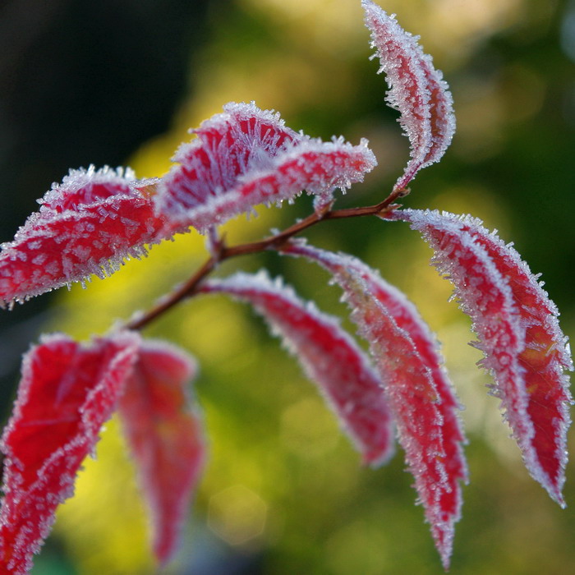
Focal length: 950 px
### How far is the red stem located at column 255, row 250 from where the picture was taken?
13.1 centimetres

